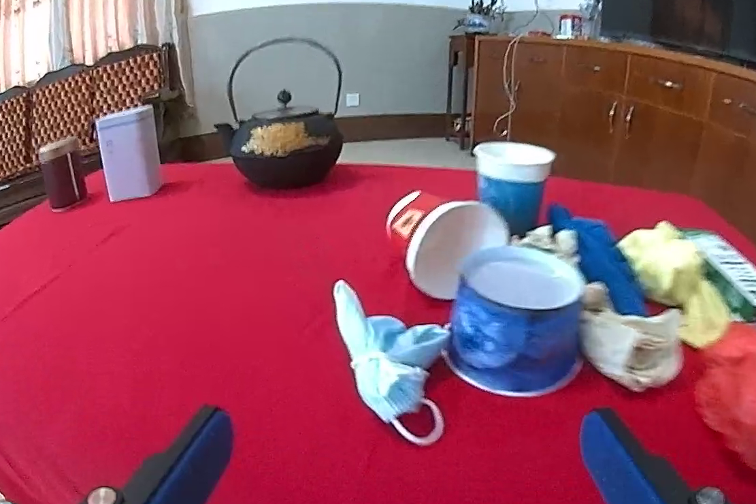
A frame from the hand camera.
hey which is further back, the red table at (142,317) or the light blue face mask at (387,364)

The red table

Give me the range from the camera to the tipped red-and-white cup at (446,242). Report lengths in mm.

275 millimeters

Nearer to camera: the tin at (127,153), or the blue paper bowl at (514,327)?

The blue paper bowl

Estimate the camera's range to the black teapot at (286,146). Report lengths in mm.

449 millimeters

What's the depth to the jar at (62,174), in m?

0.454 meters

